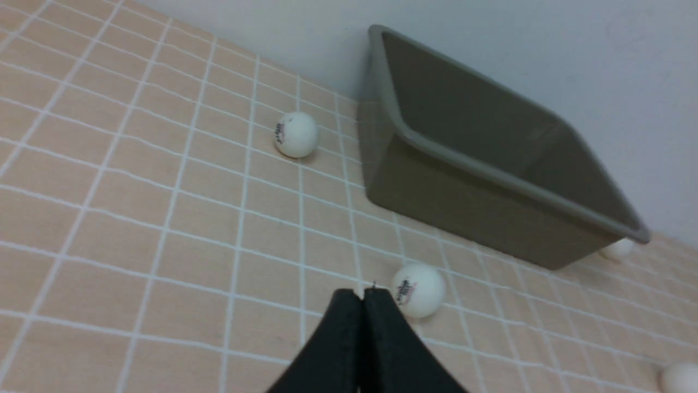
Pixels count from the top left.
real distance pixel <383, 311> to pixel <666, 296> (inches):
27.2
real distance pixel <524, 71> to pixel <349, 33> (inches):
8.6
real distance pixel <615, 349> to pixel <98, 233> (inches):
18.5
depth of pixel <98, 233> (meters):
0.286
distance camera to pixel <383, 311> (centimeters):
10.1
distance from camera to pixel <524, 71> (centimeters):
59.8
